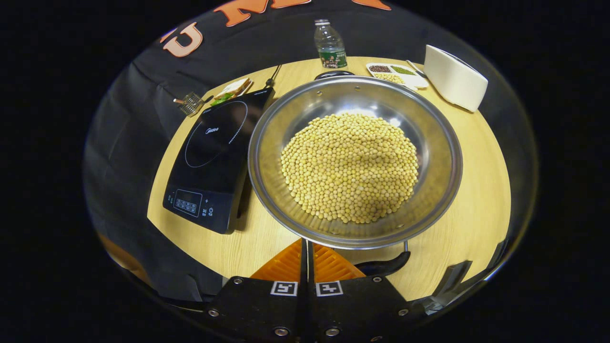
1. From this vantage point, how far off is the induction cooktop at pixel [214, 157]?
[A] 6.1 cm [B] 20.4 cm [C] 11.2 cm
B
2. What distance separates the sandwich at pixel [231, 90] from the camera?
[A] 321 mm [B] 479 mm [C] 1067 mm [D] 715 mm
A
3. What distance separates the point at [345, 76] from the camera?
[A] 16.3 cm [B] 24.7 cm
A
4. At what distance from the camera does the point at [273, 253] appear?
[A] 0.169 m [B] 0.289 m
A
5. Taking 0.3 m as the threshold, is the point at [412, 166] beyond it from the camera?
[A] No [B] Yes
A
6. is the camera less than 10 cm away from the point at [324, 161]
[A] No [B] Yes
A
